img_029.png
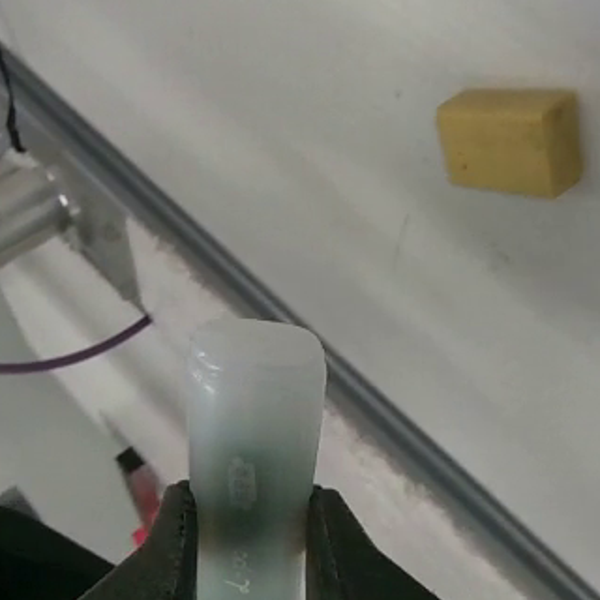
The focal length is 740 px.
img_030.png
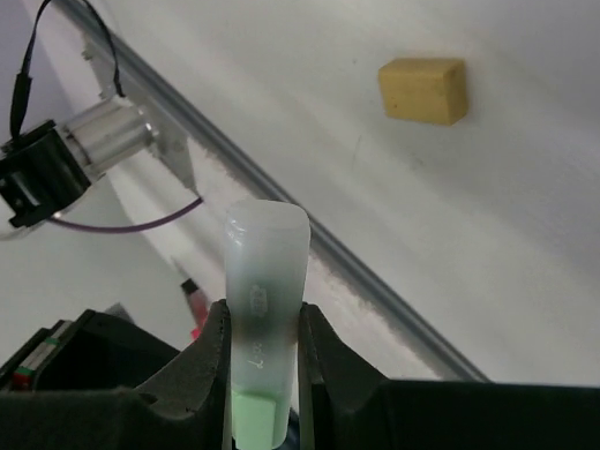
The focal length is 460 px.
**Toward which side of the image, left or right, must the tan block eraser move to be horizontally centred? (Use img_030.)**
left

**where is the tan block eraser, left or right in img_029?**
right

